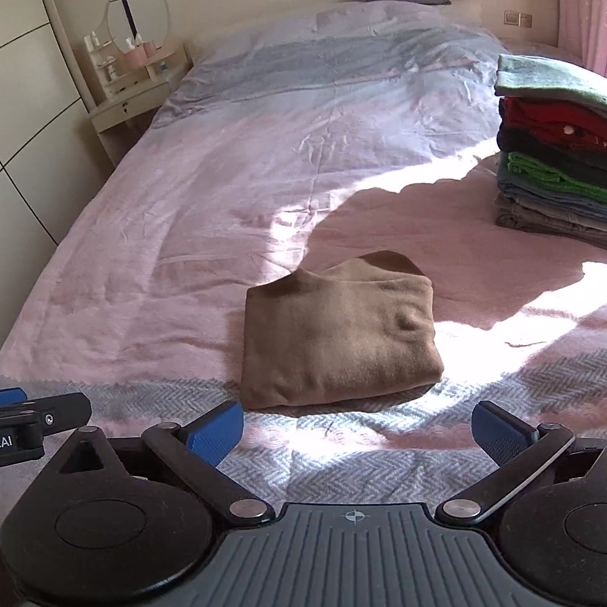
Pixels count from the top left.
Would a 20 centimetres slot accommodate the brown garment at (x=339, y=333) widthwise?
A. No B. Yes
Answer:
A
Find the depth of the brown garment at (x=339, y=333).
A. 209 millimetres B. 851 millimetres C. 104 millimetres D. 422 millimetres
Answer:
D
